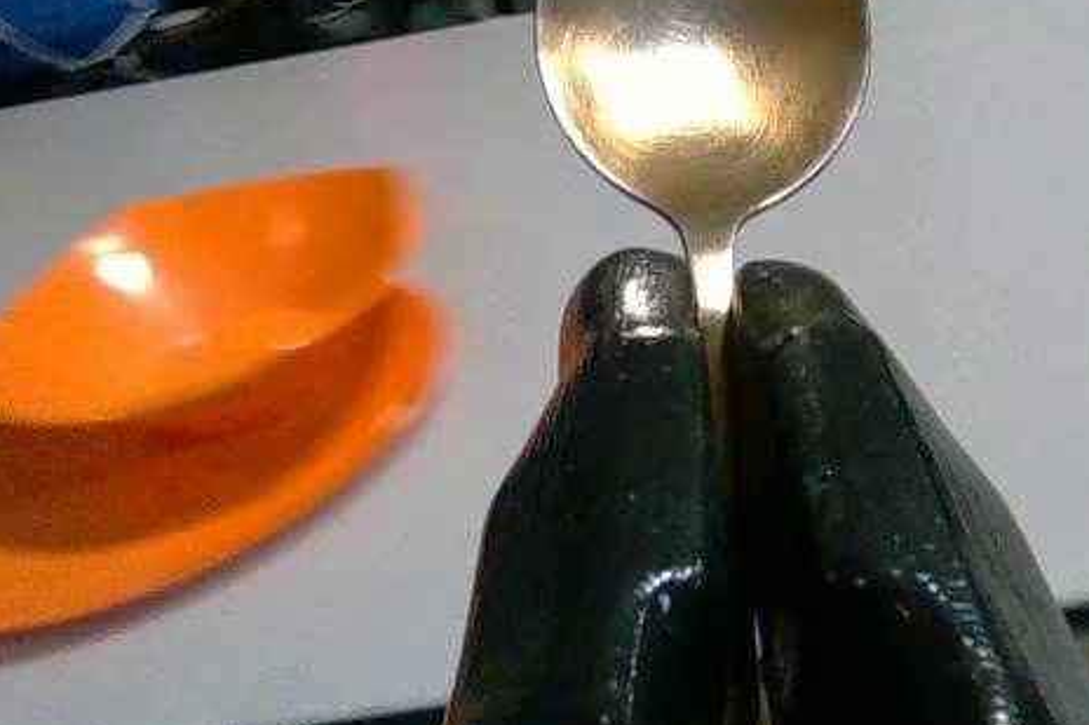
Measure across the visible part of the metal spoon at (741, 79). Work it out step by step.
Actual size ~ 3.9 cm
Edge pixels: (590, 161), (865, 12)
Size in the image = sqrt((865 - 590)**2 + (161 - 12)**2) = 313 px
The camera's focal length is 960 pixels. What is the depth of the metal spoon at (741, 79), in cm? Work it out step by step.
Distance = focal length * actual size / size in the image = 960 * 3.9 / 313 = 12.0 cm
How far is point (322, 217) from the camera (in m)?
0.429
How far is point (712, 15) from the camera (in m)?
0.117
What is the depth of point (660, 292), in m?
0.086
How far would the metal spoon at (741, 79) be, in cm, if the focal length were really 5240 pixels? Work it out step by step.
Distance = focal length * actual size / size in the image = 5240 * 3.9 / 313 = 65.3 cm
